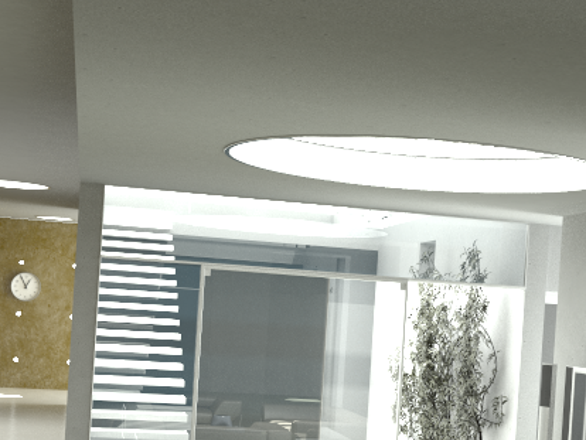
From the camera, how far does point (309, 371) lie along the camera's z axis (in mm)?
10780

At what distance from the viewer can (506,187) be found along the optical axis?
29.2ft

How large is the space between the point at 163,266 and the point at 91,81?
4934mm

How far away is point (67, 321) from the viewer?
2537cm

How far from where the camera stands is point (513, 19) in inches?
159

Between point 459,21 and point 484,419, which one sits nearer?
point 459,21

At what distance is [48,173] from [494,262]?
701cm

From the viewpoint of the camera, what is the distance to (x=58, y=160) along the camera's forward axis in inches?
578

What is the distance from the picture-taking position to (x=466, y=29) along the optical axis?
423 centimetres

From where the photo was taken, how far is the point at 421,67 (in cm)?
491

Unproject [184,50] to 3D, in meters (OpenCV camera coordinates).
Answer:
(-0.41, -0.64, 5.00)

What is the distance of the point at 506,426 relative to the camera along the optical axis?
1136cm

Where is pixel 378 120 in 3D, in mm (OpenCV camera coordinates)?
(426, -488, 6279)

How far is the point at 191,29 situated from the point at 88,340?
631 centimetres

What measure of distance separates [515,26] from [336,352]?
6.94 metres

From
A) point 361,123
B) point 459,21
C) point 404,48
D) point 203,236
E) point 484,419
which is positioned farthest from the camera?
point 484,419

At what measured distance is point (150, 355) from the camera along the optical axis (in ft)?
34.9

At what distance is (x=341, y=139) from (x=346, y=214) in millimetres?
2113

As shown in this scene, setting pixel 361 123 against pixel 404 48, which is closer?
pixel 404 48

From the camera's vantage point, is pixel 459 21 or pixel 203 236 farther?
pixel 203 236

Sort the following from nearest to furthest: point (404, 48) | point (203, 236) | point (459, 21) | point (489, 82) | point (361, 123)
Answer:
point (459, 21) → point (404, 48) → point (489, 82) → point (361, 123) → point (203, 236)

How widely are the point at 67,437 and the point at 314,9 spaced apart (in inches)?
277

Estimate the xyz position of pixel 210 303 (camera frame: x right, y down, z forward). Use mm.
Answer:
(-688, 705, 10689)
